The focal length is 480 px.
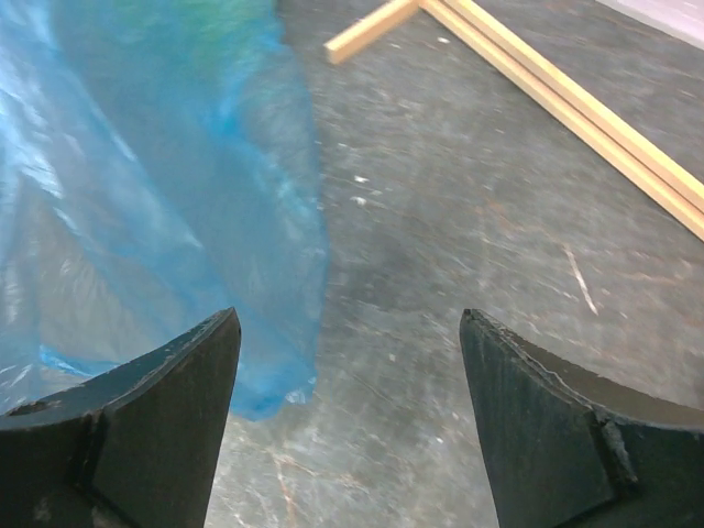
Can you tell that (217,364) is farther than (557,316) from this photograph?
No

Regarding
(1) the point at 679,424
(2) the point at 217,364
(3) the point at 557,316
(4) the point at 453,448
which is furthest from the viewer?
(3) the point at 557,316

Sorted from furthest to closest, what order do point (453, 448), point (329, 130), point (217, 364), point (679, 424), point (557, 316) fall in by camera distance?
1. point (329, 130)
2. point (557, 316)
3. point (453, 448)
4. point (217, 364)
5. point (679, 424)

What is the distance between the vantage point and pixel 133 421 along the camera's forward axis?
3.05 inches

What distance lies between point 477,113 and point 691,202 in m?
0.22

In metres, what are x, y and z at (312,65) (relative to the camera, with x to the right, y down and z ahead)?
(-0.045, -0.228, 0.546)

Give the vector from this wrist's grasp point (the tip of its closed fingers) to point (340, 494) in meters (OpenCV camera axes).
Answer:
(-0.009, 0.172, 0.239)

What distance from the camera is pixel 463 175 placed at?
0.48 meters

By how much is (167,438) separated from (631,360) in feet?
1.40

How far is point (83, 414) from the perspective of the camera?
0.07m

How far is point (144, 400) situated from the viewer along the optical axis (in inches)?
3.22

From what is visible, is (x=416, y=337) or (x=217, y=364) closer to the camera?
(x=217, y=364)

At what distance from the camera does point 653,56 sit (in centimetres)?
51.6

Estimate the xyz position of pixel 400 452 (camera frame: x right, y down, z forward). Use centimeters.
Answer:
(4.1, 15.8, 39.7)

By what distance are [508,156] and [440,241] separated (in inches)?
4.67

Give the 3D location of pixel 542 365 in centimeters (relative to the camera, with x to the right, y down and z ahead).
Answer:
(3.9, 2.1, 9.5)

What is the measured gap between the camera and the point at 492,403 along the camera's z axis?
0.376ft

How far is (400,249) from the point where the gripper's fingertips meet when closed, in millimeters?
315

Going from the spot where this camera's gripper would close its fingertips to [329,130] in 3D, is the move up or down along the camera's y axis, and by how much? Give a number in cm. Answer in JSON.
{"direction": "up", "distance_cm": 16.1}

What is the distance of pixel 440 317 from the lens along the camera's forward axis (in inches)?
17.08

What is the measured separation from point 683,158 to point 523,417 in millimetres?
499

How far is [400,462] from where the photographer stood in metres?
0.39

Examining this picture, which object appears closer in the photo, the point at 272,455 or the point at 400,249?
the point at 272,455

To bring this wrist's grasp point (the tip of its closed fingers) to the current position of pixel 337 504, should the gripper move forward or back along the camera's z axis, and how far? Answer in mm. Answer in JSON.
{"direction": "forward", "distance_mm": 237}

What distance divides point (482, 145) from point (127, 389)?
1.537ft

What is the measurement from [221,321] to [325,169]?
15.12 inches

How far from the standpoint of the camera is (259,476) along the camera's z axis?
0.40m
